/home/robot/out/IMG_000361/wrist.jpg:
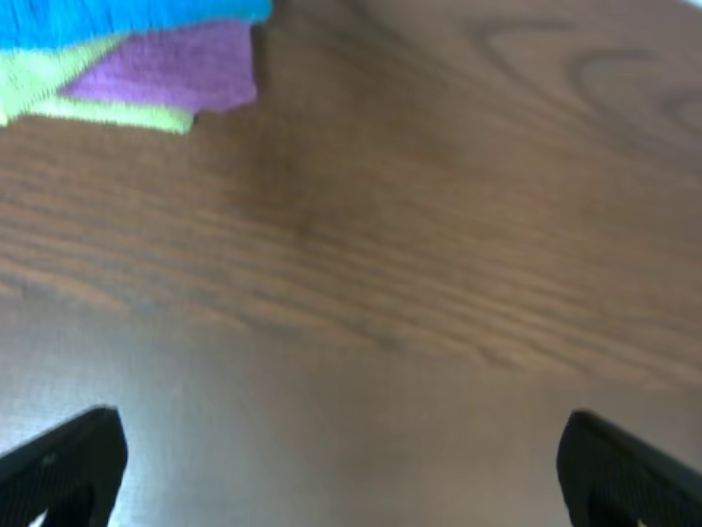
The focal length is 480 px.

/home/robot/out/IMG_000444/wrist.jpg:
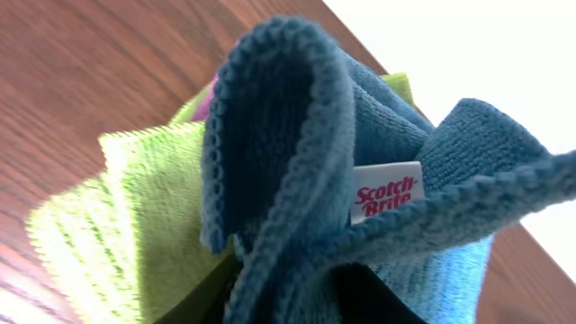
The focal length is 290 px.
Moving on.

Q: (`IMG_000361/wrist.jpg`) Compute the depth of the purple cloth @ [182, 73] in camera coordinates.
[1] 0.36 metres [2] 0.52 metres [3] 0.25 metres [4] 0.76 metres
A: 3
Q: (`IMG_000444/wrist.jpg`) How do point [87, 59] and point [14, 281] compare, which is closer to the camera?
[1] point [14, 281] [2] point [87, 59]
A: 1
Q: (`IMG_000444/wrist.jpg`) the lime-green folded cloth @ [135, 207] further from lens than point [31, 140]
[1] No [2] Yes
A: 1
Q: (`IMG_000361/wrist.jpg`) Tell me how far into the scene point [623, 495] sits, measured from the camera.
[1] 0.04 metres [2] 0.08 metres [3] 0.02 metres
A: 2
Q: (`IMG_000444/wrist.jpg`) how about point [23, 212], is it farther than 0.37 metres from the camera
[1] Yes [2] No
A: 2
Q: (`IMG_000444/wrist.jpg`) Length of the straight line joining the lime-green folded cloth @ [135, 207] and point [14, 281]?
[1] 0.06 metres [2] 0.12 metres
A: 2
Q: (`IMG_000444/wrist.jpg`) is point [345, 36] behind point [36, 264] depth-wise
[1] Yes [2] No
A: 1
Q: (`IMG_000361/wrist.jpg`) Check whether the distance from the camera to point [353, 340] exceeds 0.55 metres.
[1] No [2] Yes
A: 1
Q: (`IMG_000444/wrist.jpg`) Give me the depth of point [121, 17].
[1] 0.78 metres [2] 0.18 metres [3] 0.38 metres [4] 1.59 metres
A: 2
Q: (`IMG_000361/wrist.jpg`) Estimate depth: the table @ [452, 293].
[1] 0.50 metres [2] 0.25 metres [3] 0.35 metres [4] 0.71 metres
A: 3
